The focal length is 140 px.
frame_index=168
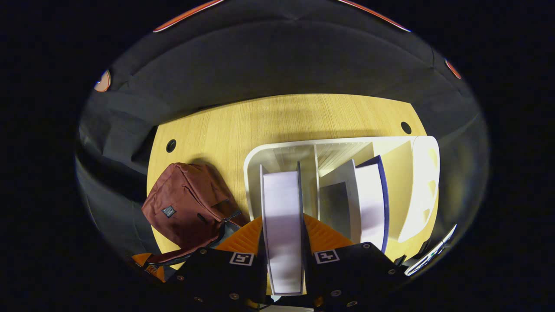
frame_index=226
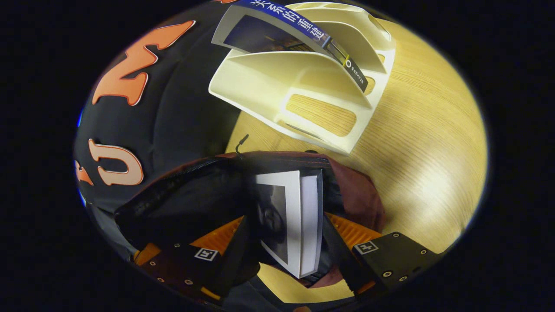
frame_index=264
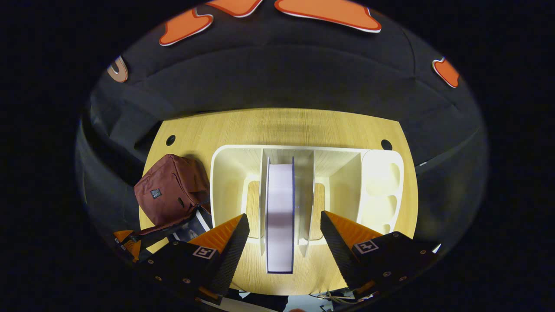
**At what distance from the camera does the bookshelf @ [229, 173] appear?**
273 millimetres

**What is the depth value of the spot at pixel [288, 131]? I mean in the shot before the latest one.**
105 millimetres

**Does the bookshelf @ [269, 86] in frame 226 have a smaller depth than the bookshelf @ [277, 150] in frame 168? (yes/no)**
no

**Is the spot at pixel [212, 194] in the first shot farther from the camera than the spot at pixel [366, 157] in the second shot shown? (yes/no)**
yes

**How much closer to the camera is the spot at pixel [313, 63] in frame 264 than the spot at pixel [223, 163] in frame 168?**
174 millimetres

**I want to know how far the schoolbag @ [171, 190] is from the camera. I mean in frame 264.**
282 millimetres

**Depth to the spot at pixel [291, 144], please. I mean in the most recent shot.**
407 millimetres

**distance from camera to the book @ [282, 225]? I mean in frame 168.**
119 millimetres

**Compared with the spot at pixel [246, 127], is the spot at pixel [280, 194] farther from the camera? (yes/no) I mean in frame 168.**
no

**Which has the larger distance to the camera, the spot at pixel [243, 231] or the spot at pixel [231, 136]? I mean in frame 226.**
the spot at pixel [231, 136]

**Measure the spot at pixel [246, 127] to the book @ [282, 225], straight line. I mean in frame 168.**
333 millimetres

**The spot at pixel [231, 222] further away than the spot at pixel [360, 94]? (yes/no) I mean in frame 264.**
no

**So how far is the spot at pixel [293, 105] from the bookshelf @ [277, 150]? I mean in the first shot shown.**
262 millimetres

